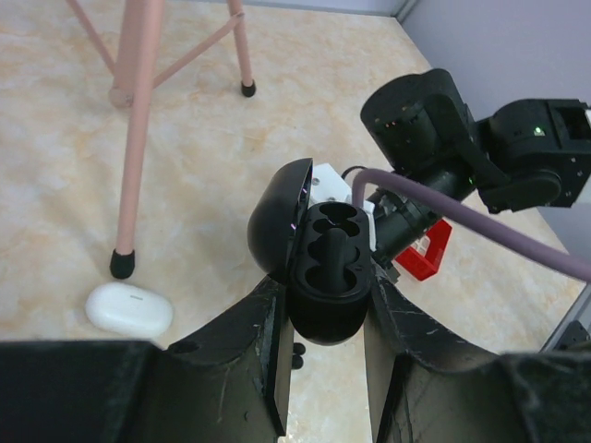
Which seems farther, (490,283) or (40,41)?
(490,283)

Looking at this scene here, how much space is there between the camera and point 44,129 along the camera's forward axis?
404 mm

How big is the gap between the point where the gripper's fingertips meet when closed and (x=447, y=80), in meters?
0.20

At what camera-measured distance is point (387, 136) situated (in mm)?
287

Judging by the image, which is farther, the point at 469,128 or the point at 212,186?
the point at 212,186

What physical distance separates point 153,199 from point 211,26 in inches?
12.37

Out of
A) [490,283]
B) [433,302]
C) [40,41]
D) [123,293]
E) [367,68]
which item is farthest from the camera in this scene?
[367,68]

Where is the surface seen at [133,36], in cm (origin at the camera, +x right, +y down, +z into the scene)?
(-14.0, -16.1, 35.6)

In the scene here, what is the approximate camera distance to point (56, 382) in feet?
0.11

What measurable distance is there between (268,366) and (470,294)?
0.56 m

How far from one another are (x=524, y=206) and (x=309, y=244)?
0.24 m

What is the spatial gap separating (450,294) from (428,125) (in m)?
0.34

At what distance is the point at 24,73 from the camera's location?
424mm

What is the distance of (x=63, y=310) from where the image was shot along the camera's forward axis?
0.34 meters

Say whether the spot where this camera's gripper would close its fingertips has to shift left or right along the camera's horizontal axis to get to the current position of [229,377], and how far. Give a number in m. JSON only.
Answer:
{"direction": "left", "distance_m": 0.020}

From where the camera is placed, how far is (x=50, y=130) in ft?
1.33

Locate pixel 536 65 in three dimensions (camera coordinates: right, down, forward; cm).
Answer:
(48.6, -31.7, 76.3)

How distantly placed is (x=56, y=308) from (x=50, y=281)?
0.94 inches

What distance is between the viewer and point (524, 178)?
10.74 inches

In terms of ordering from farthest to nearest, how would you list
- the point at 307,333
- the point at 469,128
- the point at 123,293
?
the point at 123,293 > the point at 469,128 > the point at 307,333

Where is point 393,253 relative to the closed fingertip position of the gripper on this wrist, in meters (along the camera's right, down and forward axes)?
(0.072, 0.008, 0.185)

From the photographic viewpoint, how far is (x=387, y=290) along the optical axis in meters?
0.11

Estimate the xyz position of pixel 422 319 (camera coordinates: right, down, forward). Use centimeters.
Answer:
(2.9, 2.3, 9.0)

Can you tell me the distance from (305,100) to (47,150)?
34.8cm

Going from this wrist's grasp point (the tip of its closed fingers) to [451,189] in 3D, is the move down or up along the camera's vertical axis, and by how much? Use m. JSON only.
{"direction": "up", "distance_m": 0.045}

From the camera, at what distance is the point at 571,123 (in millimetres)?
283
